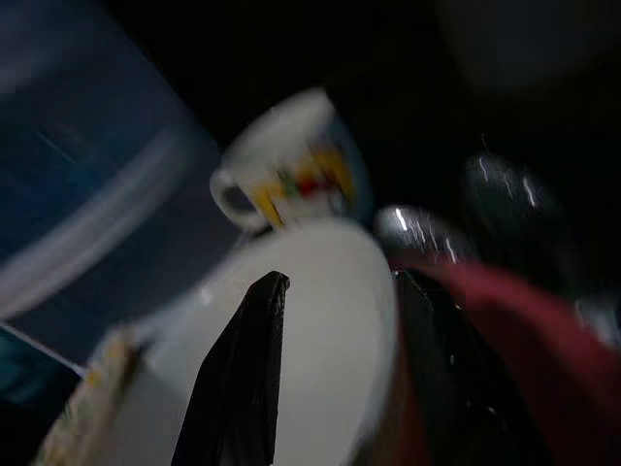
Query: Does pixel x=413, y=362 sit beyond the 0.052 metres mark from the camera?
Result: yep
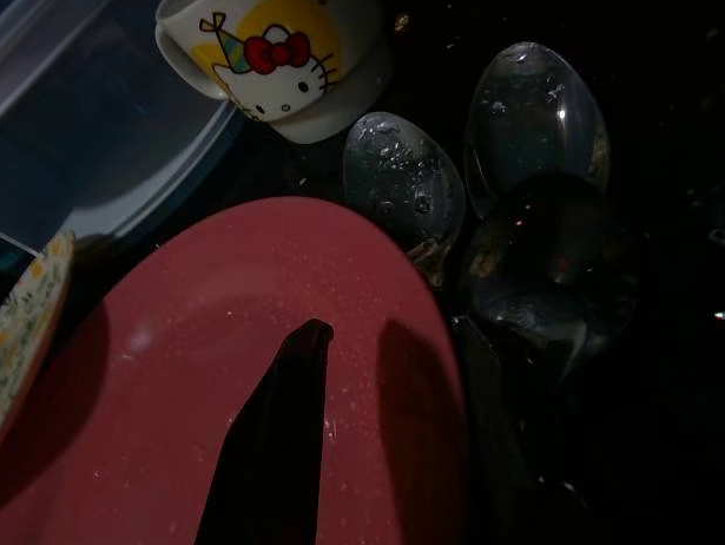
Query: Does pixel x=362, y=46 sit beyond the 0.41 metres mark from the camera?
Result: nope
